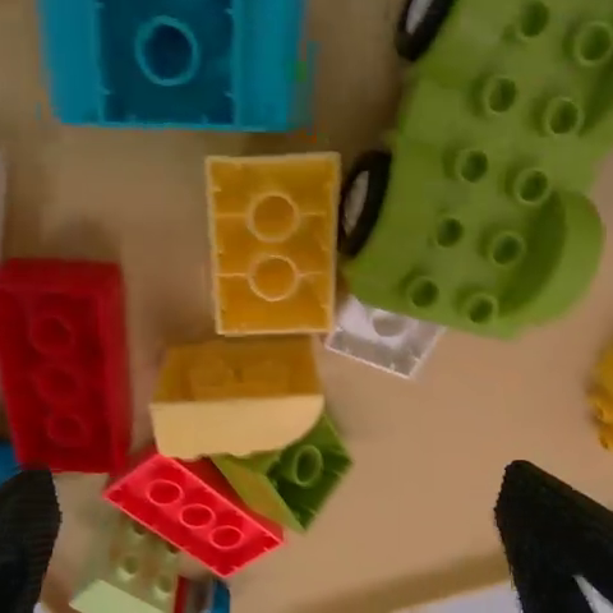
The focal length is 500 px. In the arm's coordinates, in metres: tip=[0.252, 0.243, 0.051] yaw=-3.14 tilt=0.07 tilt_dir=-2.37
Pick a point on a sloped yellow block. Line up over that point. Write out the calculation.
Sloped yellow block: at (239, 400)
Spot straight below the gripper: (266, 324)
Offset right in the picture ~ -0.009 m
Offset up in the picture ~ -0.011 m
Picture right, in the arm's axes = (cos(yaw), sin(yaw)) = (cos(-3.14), sin(-3.14)) = (-1.000, -0.002)
Picture up, in the arm's axes = (-sin(yaw), cos(yaw)) = (0.002, -1.000)
Move = offset right * picture right + offset up * picture up = -0.009 * (-1.000, -0.002) + (-0.011) * (0.002, -1.000) = (0.009, 0.011) m
Goal = tip + move = (0.252, 0.243) + (0.009, 0.011) = (0.261, 0.254) m
Length of the move = sqrt(0.009**2 + 0.011**2) = 0.014 m
Lined up before the move (within 0.02 m)? 0.014 < 0.02, so yes
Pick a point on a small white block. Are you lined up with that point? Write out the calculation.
Small white block: at (383, 336)
Spot straight below the gripper: (266, 324)
Offset right in the picture ~ 0.036 m
Offset up in the picture ~ -0.001 m
Picture right, in the arm's axes = (cos(yaw), sin(yaw)) = (cos(-3.14), sin(-3.14)) = (-1.000, -0.002)
Picture up, in the arm's axes = (-sin(yaw), cos(yaw)) = (0.002, -1.000)
Move = offset right * picture right + offset up * picture up = 0.036 * (-1.000, -0.002) + (-0.001) * (0.002, -1.000) = (-0.036, 0.001) m
Goal = tip + move = (0.252, 0.243) + (-0.036, 0.001) = (0.216, 0.244) m
Length of the move = sqrt((-0.036)**2 + 0.001**2) = 0.036 m
Lined up (within 0.02 m)? 0.036 >= 0.02, so no
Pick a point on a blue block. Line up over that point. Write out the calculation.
Blue block: at (164, 58)
Spot straight below the gripper: (266, 324)
Offset right in the picture ~ -0.023 m
Offset up in the picture ~ 0.077 m
Picture right, in the arm's axes = (cos(yaw), sin(yaw)) = (cos(-3.14), sin(-3.14)) = (-1.000, -0.002)
Picture up, in the arm's axes = (-sin(yaw), cos(yaw)) = (0.002, -1.000)
Move = offset right * picture right + offset up * picture up = -0.023 * (-1.000, -0.002) + 0.077 * (0.002, -1.000) = (0.023, -0.077) m
Goal = tip + move = (0.252, 0.243) + (0.023, -0.077) = (0.275, 0.166) m
Length of the move = sqrt(0.023**2 + (-0.077)**2) = 0.080 m
Lined up before the move (within 0.02 m)? 0.080 >= 0.02, so no
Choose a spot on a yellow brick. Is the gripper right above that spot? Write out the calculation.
Yellow brick: at (273, 285)
Spot straight below the gripper: (266, 324)
Offset right in the picture ~ 0.001 m
Offset up in the picture ~ 0.021 m
Picture right, in the arm's axes = (cos(yaw), sin(yaw)) = (cos(-3.14), sin(-3.14)) = (-1.000, -0.002)
Picture up, in the arm's axes = (-sin(yaw), cos(yaw)) = (0.002, -1.000)
Move = offset right * picture right + offset up * picture up = 0.001 * (-1.000, -0.002) + 0.021 * (0.002, -1.000) = (-0.001, -0.021) m
Goal = tip + move = (0.252, 0.243) + (-0.001, -0.021) = (0.251, 0.222) m
Length of the move = sqrt((-0.001)**2 + (-0.021)**2) = 0.021 m
Lined up (within 0.02 m)? 0.021 >= 0.02, so no
